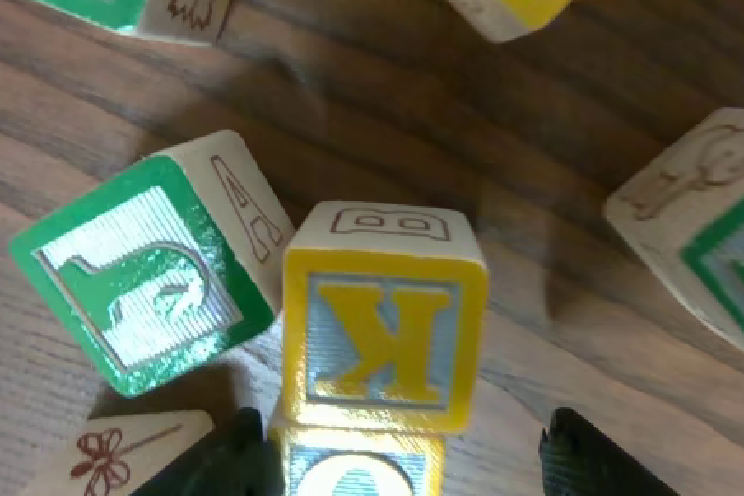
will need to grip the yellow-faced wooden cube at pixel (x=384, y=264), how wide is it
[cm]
2.9
